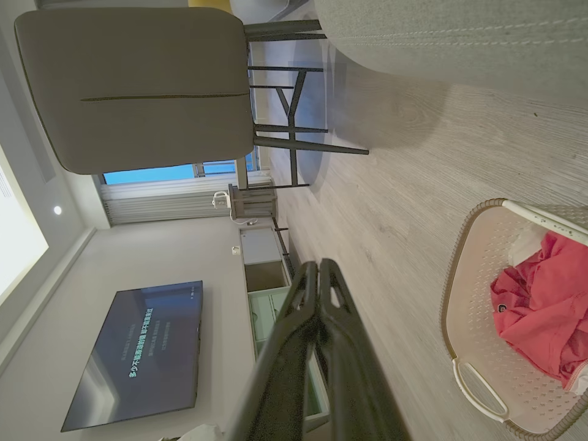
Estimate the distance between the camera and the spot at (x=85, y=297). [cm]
About 293.6 cm.
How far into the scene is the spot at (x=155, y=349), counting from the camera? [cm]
About 225.4 cm.
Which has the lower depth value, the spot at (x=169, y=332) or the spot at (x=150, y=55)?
The spot at (x=150, y=55).
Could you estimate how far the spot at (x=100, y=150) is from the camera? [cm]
About 85.4 cm.
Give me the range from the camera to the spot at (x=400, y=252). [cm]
About 92.2 cm.
